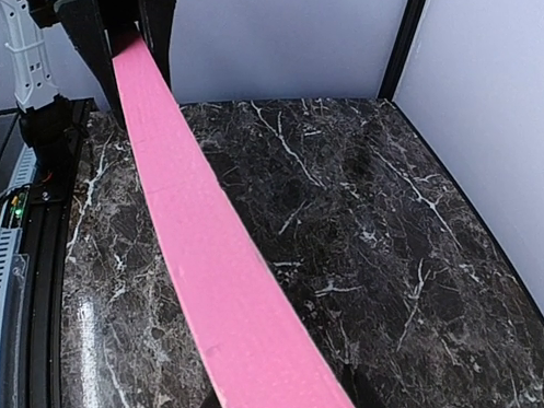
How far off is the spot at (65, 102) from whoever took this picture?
51.0 cm

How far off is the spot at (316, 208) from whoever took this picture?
60.5 cm

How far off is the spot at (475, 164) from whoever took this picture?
66.0 cm

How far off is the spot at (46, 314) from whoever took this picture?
41.6 cm

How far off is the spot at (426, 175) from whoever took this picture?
69.9 cm

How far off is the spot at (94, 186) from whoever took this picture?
57.7 cm

